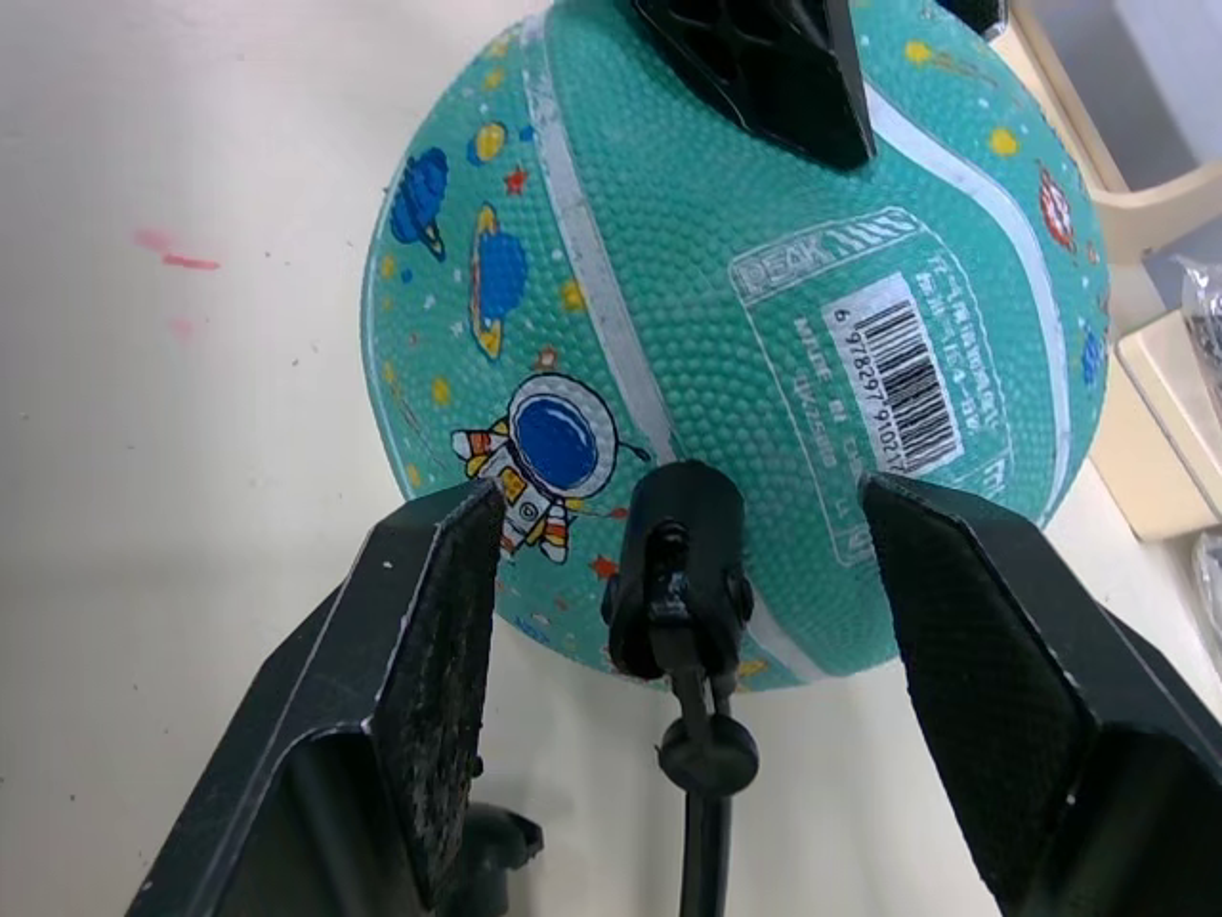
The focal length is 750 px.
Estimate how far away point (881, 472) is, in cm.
10.2
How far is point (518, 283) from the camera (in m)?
0.12
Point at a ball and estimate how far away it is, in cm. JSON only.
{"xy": [617, 287], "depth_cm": 11.0}
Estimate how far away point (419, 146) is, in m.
0.14
